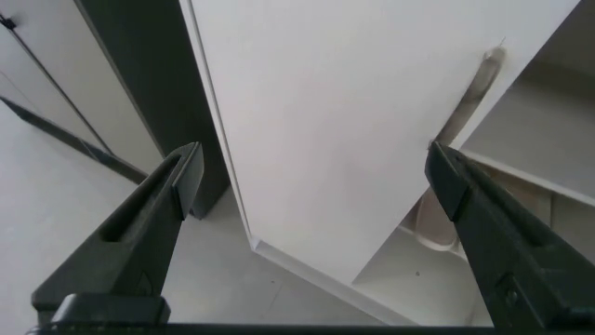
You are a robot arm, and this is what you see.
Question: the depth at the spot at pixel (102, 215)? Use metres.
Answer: 0.881 m

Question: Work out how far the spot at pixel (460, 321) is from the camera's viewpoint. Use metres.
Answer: 0.595 m

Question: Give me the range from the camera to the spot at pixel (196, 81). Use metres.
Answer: 0.659 m

